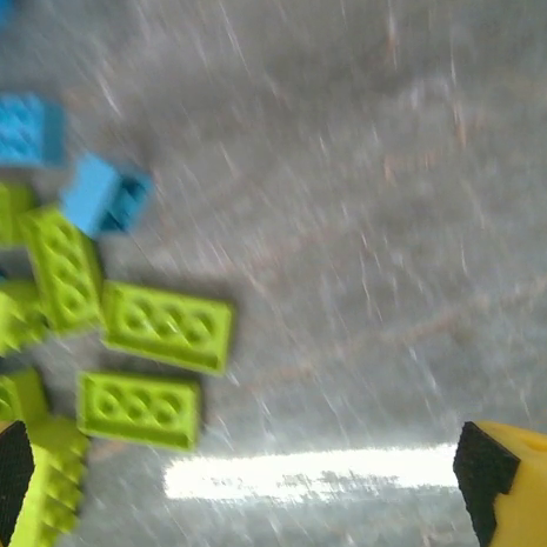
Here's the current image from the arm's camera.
The vertical direction in the picture that takes the long lime green lego at (181, 331) to the small light blue brick at (106, 199) is up.
Moving the lime green brick at (64, 255) over to the long lime green lego at (181, 331) requires a horizontal shift in the frame to the right.
Going from the small light blue brick at (106, 199) to the lime green brick at (64, 255) in camera left/right, up/down and forward/back terms: 32 mm to the left, 24 mm down and 35 mm forward.
